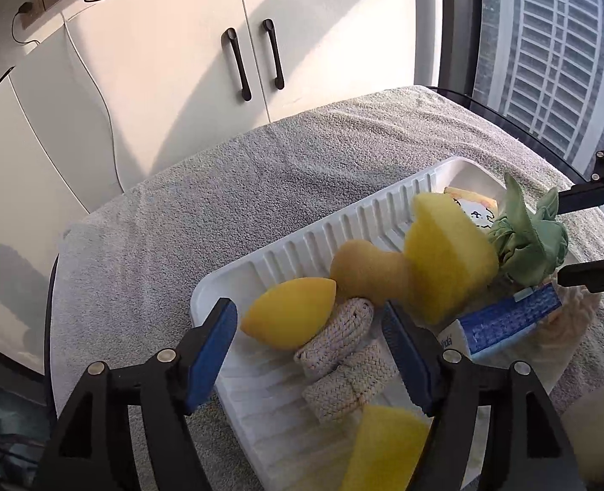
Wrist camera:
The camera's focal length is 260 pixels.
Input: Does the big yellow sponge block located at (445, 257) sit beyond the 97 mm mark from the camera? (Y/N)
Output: Y.
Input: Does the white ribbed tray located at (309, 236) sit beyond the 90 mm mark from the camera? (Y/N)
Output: Y.
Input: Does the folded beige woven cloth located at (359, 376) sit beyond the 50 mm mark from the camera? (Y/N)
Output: Y.
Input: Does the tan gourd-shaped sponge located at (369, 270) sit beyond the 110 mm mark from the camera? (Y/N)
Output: Y.
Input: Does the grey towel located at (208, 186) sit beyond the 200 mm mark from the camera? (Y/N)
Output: Y.
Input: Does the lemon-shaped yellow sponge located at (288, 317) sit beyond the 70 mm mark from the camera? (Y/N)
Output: Y.
